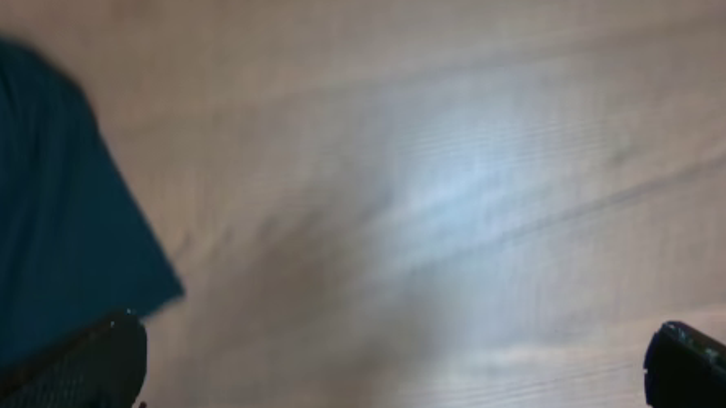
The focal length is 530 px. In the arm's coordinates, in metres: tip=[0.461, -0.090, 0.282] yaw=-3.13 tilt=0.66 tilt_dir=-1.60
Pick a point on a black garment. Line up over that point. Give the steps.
Black garment: at (18, 250)
Where the gripper would land: (386, 280)
Gap right in the image ≈ -0.258 m
Gap up in the image ≈ 0.018 m
Image right, in the arm's axes = (cos(yaw), sin(yaw)) = (cos(-3.13), sin(-3.13)) = (-1.000, -0.012)
Image up, in the arm's axes = (-sin(yaw), cos(yaw)) = (0.012, -1.000)
Move = gap right × image right + gap up × image up = -0.258 × (-1.000, -0.012) + 0.018 × (0.012, -1.000) = (0.258, -0.015) m
Goal = tip + move = (0.461, -0.090) + (0.258, -0.015) = (0.719, -0.105) m
Distance to move = √(0.258² + (-0.015)²) = 0.258 m
Lined up already (within 0.02 m)? 0.258 ≥ 0.02, so no
